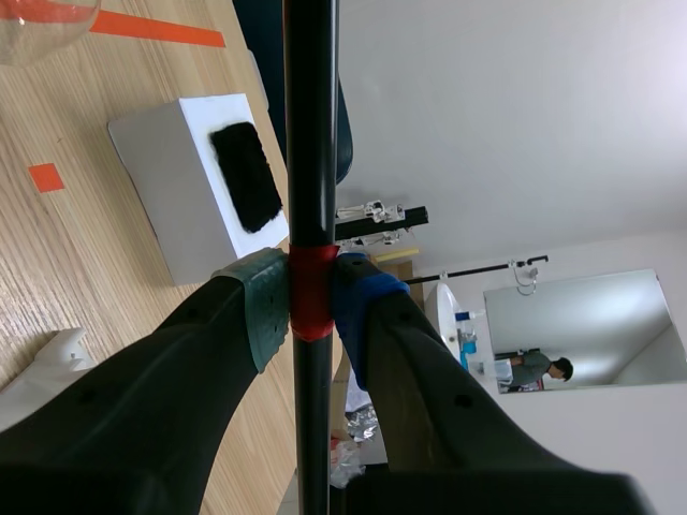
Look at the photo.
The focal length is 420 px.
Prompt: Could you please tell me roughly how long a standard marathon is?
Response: About 42 kilometres

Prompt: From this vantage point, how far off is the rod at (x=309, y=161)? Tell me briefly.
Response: The camera is 0.11 metres from the rod at (x=309, y=161).

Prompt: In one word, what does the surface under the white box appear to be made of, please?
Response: Wood

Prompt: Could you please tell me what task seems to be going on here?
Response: Gripping a black rod

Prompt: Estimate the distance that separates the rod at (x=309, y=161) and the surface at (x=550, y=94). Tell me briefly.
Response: Just about 1.82 metres.

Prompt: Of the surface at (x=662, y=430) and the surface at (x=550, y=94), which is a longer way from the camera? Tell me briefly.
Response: The surface at (x=662, y=430), I'd say.

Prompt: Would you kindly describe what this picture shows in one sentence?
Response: A gripper with green and blue fingertips holds a black rod by its red band above a wood-grain surface with a white box on it, while a mirror on the wall reflects a person.

